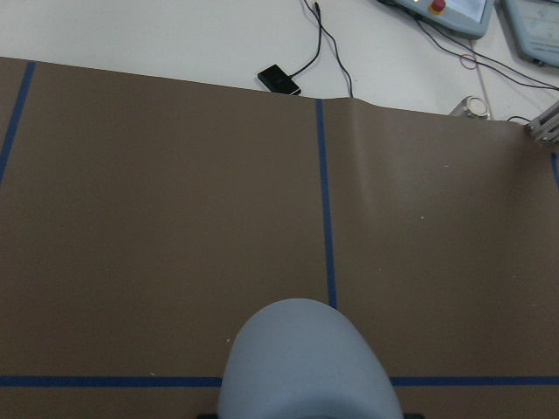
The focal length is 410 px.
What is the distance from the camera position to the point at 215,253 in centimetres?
49.4

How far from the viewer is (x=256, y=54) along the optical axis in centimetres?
75.6

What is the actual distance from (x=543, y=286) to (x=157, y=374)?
522 millimetres

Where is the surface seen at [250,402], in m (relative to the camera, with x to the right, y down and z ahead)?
(-0.010, 0.063, 0.132)

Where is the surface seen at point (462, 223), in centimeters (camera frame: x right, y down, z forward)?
(26.2, 1.8, 58.1)

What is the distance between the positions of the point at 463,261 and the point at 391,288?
4.65 inches

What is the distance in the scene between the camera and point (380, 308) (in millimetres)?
508

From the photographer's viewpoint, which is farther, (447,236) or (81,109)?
(447,236)

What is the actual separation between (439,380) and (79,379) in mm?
406

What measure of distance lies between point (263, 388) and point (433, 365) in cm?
42.6

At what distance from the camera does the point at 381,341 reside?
491 millimetres

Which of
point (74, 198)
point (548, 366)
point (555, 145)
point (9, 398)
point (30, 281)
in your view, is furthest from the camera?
point (555, 145)

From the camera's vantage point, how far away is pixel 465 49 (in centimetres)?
89.3

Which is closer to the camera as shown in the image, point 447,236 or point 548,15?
point 447,236

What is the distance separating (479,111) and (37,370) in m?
0.792

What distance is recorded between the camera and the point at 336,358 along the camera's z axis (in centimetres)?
14.4

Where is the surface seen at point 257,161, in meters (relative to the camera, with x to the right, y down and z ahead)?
(-0.031, -0.069, 0.557)

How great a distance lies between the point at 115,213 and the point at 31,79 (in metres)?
0.226

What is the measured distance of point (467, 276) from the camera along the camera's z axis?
0.549 m

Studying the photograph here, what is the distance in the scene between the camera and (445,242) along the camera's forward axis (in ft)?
1.851

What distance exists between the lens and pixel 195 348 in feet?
1.468

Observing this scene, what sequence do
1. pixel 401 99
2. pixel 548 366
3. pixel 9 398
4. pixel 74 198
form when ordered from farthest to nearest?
pixel 401 99 > pixel 548 366 > pixel 74 198 > pixel 9 398

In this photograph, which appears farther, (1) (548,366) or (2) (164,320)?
(1) (548,366)
